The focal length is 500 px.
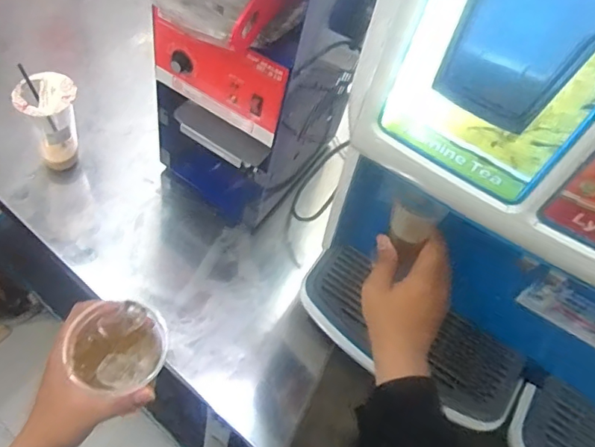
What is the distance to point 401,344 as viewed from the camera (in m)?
0.524

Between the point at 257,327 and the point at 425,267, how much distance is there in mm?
279

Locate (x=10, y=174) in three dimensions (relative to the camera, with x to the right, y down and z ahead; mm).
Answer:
(-488, -80, 766)

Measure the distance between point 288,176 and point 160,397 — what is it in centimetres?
70.6

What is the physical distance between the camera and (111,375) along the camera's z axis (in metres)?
0.423

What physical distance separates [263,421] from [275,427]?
0.053 feet

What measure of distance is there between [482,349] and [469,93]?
417 millimetres

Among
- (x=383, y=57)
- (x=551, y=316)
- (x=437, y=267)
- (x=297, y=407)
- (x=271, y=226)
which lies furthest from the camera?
(x=271, y=226)

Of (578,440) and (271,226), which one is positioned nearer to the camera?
(578,440)

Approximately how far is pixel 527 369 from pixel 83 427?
500mm

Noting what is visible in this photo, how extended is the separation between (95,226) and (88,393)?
0.388m

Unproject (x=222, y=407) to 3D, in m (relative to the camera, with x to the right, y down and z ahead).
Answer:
(-0.099, 0.221, 0.638)

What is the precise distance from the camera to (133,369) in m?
0.431

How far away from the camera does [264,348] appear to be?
0.703m

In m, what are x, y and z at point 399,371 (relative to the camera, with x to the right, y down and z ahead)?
(0.087, 0.135, 0.521)

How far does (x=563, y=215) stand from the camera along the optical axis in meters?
0.371

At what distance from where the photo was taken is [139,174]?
0.805m

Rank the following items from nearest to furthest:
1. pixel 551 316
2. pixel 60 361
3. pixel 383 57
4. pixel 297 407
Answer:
pixel 383 57 < pixel 60 361 < pixel 551 316 < pixel 297 407

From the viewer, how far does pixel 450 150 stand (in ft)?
1.261

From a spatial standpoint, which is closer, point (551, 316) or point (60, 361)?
point (60, 361)

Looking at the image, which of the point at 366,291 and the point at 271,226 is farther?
the point at 271,226

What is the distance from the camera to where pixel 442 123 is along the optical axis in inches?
14.65

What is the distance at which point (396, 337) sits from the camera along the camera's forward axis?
1.726ft
